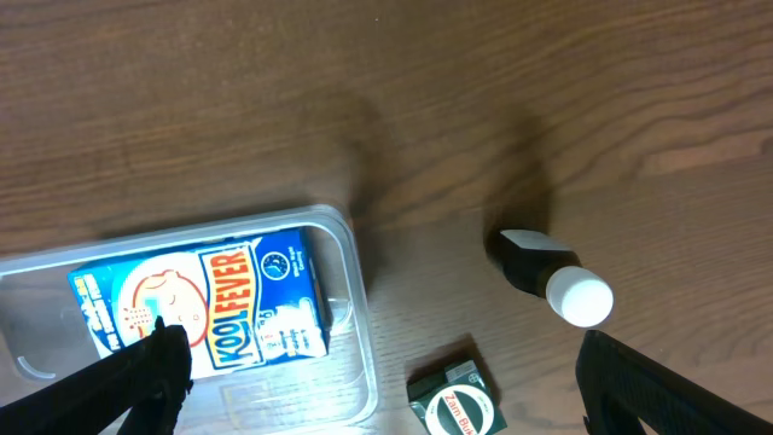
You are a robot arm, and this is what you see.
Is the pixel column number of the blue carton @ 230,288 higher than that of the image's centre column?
no
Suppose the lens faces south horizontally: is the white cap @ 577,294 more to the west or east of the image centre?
west
